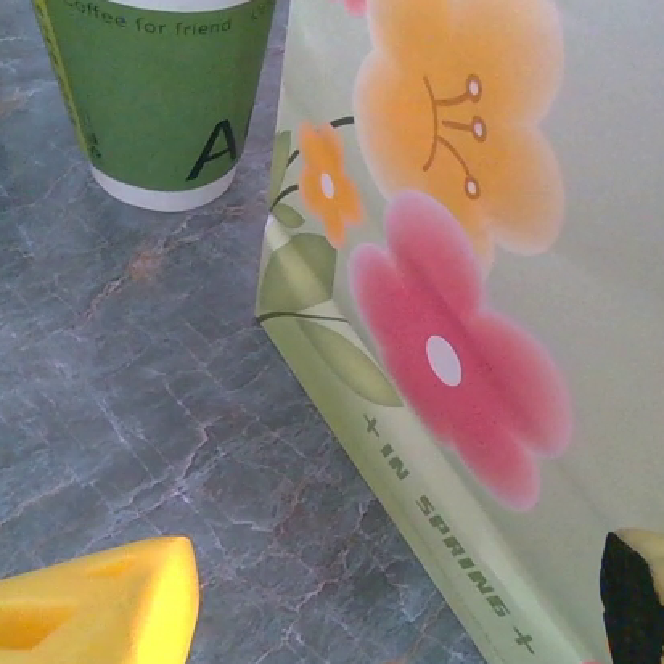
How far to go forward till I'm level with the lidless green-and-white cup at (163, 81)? The lidless green-and-white cup at (163, 81) is 5.6 in ahead.
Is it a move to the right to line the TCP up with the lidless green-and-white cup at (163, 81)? no
